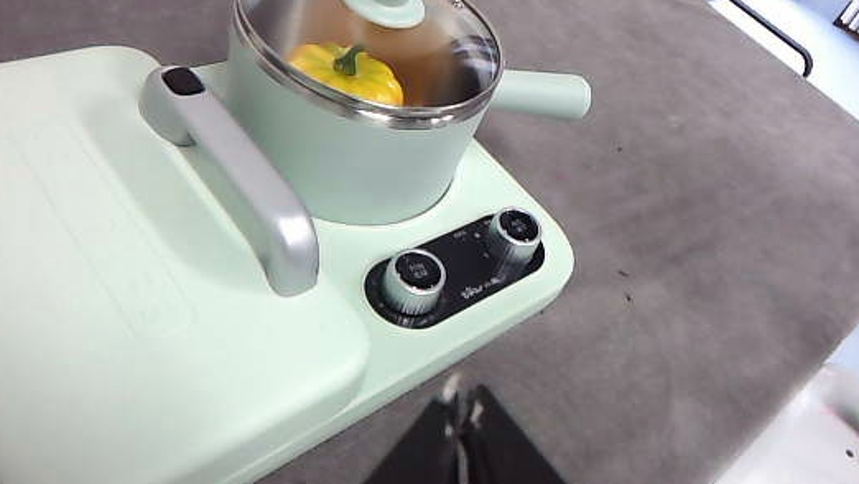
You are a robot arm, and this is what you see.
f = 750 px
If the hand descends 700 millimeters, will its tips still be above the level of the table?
Nope.
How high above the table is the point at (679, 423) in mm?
0
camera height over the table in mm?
378
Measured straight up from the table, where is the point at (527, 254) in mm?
64
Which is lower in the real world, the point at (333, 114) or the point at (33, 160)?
point at (33, 160)
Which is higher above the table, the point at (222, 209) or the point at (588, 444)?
point at (222, 209)
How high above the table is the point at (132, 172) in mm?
85
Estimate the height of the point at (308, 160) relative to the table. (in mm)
96
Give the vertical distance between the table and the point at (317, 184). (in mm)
81
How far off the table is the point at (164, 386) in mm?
84
